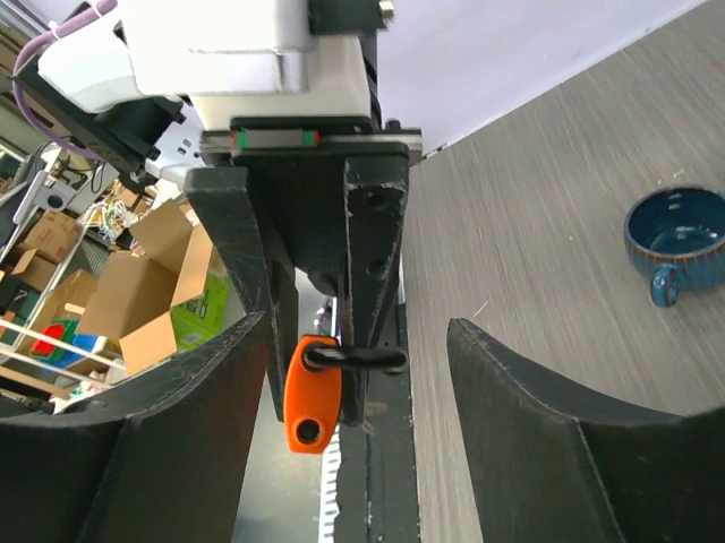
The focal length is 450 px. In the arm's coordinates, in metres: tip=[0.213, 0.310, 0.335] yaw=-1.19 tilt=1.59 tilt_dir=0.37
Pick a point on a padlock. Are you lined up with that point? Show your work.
Padlock: at (312, 395)
Going straight down, the gripper lands at: (585, 514)
Error right in the image ≈ -0.027 m
Error up in the image ≈ -0.014 m, after correcting for the viewing angle (in raw pixels, the point is above the landing spot)
Image right, in the arm's axes = (cos(yaw), sin(yaw)) = (cos(-1.19), sin(-1.19)) = (0.372, -0.928)
Image up, in the arm's axes = (-sin(yaw), cos(yaw)) = (0.928, 0.372)
Move = error right × image right + error up × image up = -0.027 × (0.372, -0.928) + (-0.014) × (0.928, 0.372) = (-0.023, 0.020) m
Goal = tip + move = (0.213, 0.310) + (-0.023, 0.020) = (0.190, 0.330) m
Length of the move = √((-0.023)² + 0.020²) = 0.030 m
Lined up (within 0.02 m)? 0.030 ≥ 0.02, so no
